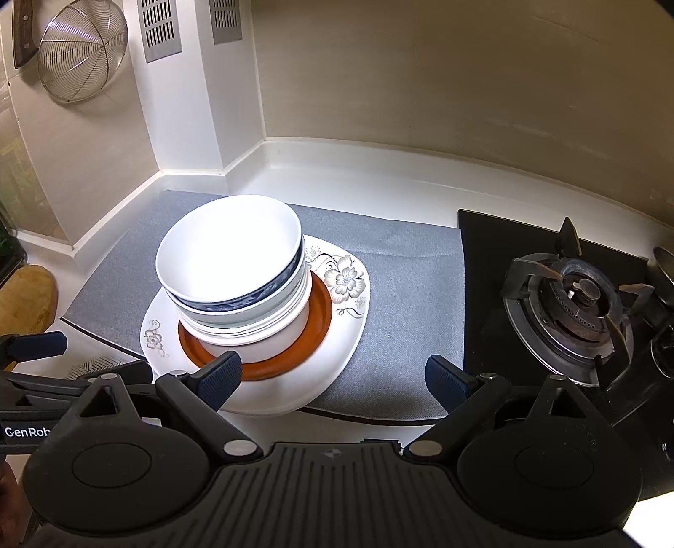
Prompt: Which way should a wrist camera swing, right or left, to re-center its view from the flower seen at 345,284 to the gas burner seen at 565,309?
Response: right

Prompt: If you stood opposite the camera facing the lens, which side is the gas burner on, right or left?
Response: left

